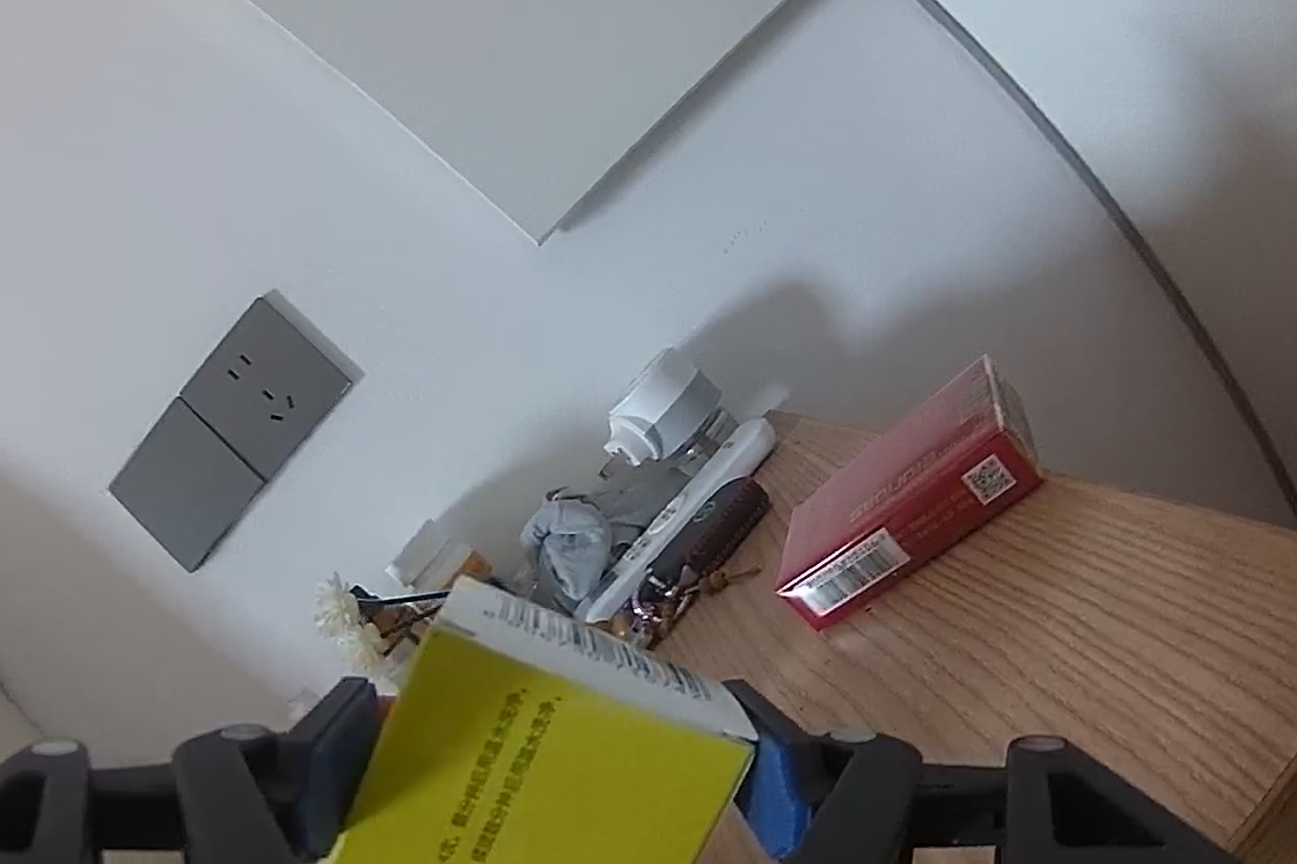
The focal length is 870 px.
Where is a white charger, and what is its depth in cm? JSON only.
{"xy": [666, 412], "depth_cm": 48.0}
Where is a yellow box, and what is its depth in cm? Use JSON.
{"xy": [537, 795], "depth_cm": 11.0}
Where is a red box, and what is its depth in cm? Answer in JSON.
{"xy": [908, 510], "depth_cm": 22.4}
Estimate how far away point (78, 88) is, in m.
0.513
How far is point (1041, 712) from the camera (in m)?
0.148
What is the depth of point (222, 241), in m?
0.531
